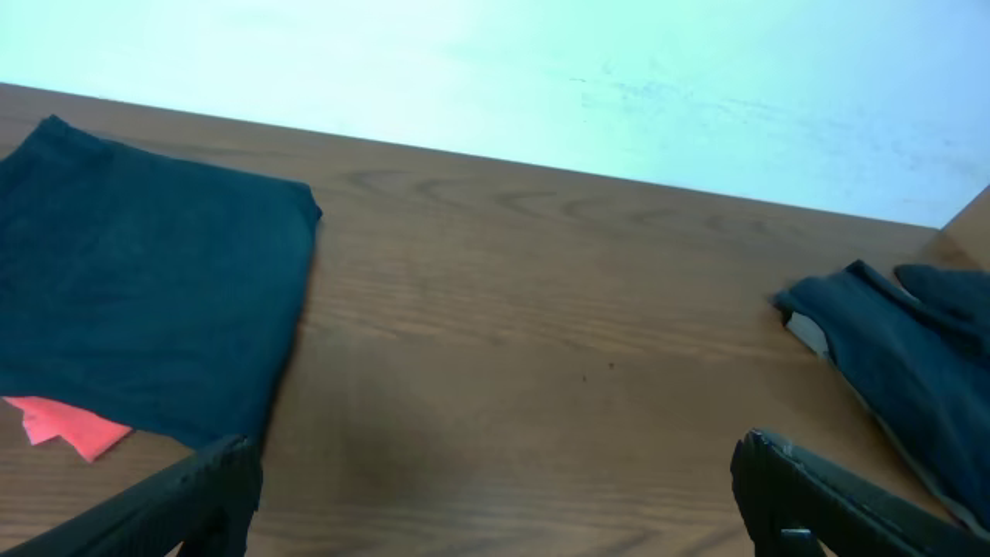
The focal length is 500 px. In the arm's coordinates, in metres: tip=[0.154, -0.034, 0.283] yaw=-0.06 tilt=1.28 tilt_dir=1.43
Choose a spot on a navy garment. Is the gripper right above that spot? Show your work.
Navy garment: at (157, 245)
Going straight down, the gripper lands: below the picture
Error right in the picture ≈ -0.224 m
Error up in the picture ≈ 0.263 m
Picture right, in the arm's axes = (cos(yaw), sin(yaw)) = (cos(-0.06), sin(-0.06)) = (0.998, -0.060)
Picture up, in the arm's axes = (-sin(yaw), cos(yaw)) = (0.060, 0.998)
Move = error right × picture right + error up × picture up = -0.224 × (0.998, -0.060) + 0.263 × (0.060, 0.998) = (-0.208, 0.276) m
New position = tip + move = (0.154, -0.034) + (-0.208, 0.276) = (-0.054, 0.242) m
Distance to move = √((-0.208)² + 0.276²) = 0.346 m
Lined up (within 0.02 m)? 0.346 ≥ 0.02, so no
